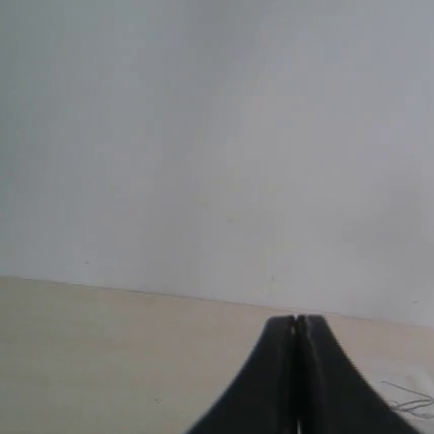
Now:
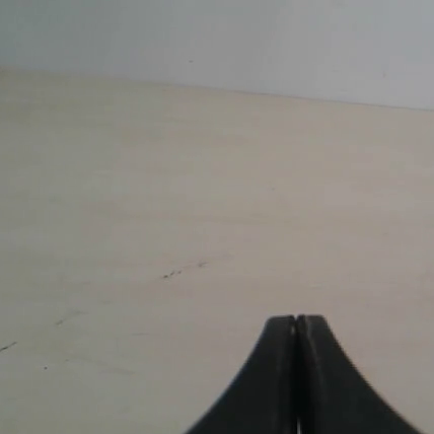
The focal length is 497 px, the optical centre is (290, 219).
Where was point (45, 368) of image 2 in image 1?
out of view
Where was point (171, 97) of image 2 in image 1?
[63, 299]
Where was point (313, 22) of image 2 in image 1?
[209, 237]
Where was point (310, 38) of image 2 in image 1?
[206, 249]
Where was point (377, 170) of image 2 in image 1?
hidden
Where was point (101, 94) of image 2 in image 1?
out of view
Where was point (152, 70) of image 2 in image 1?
[47, 271]
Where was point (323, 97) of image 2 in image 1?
[216, 301]
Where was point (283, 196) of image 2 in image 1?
[166, 410]
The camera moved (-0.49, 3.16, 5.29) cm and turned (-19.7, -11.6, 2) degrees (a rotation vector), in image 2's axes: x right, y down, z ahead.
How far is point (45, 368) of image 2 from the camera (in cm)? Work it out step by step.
In image 1: out of view, so can't triangulate
Estimated depth: about 29.7 cm
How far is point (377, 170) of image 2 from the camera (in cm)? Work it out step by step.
In image 1: hidden, so can't triangulate
Estimated depth: about 54.2 cm
